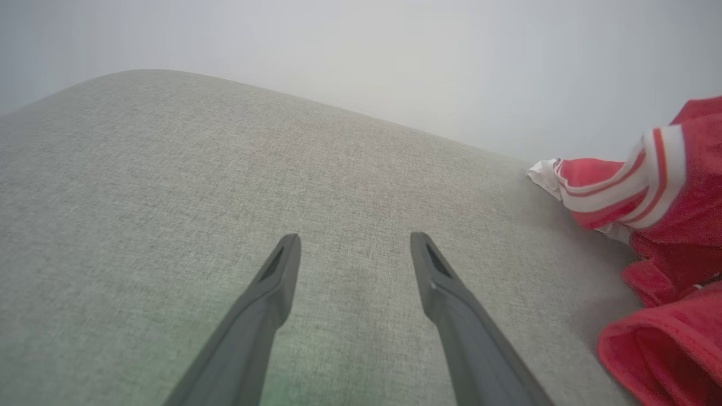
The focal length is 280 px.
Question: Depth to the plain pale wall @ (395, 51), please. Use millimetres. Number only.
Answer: 475

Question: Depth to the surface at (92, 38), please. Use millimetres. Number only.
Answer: 480

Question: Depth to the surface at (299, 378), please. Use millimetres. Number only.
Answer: 122

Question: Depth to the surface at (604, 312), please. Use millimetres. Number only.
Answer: 186

